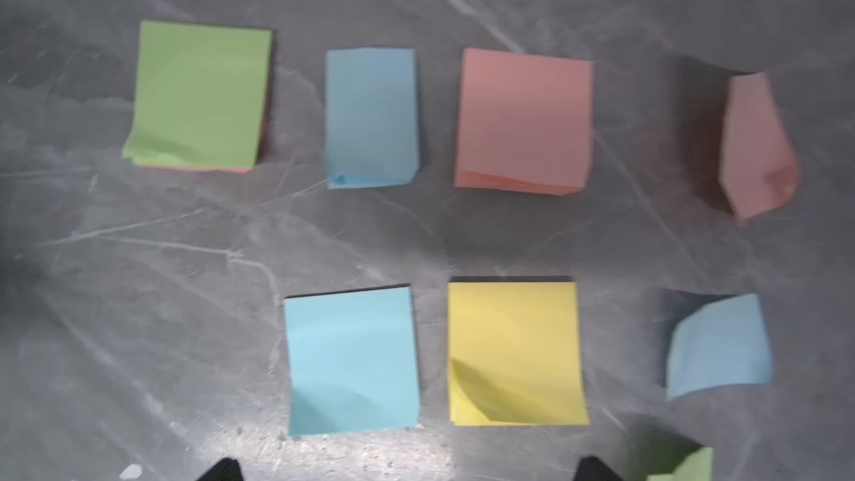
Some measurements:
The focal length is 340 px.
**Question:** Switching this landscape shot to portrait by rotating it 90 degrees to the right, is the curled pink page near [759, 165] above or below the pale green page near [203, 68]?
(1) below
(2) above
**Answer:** (1)

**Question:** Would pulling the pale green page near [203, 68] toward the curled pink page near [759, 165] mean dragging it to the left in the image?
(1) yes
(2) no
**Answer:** (2)

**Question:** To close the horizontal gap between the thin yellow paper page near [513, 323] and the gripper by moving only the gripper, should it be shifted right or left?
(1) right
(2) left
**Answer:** (1)

